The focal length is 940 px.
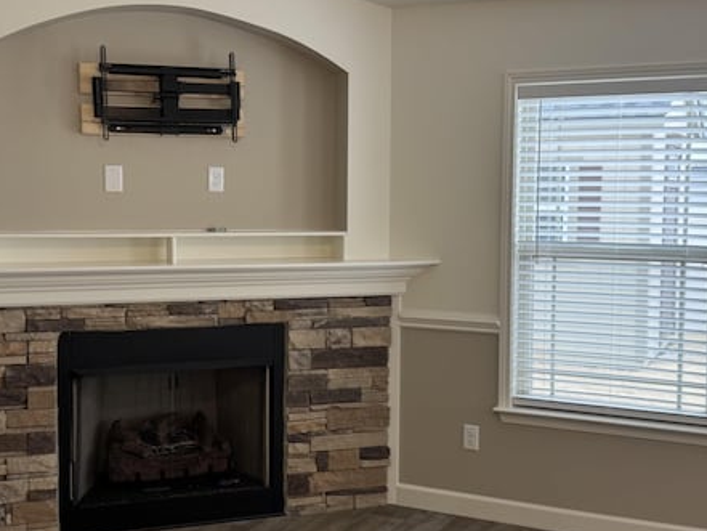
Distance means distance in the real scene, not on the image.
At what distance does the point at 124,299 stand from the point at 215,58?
45.3 inches

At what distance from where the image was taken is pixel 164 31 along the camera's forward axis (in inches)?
161

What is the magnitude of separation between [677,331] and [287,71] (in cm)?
206

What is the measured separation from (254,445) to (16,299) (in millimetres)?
1304

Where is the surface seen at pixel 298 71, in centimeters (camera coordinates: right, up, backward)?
(-25, 90, -438)

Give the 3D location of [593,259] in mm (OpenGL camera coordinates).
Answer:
(1030, 27, -4044)

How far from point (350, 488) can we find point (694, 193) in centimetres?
201

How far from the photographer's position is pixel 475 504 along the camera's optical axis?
14.1 feet

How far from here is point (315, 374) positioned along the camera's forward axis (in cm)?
429

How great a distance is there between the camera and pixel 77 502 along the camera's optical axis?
4.00 metres

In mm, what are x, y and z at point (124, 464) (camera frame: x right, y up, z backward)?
(-1025, -889, -4211)

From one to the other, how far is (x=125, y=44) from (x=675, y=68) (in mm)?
2294

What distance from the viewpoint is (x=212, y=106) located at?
4.20m

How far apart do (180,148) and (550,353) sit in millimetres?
1871

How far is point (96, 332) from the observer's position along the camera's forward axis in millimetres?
3917

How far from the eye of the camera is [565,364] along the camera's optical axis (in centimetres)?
414

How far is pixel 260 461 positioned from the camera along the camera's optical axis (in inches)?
172

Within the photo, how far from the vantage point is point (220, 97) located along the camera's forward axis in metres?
4.20
